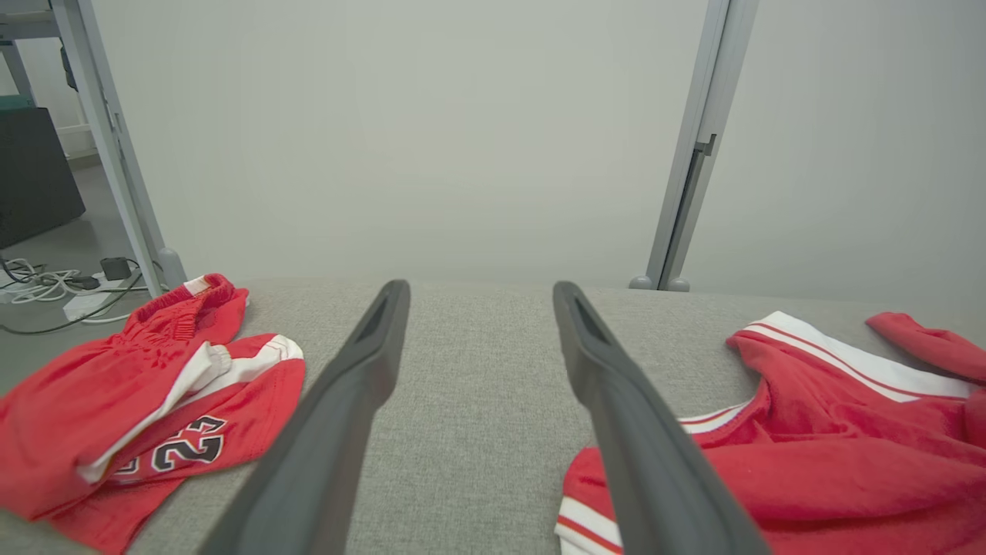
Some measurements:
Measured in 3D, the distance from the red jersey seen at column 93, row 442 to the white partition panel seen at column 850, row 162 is 0.917 meters.
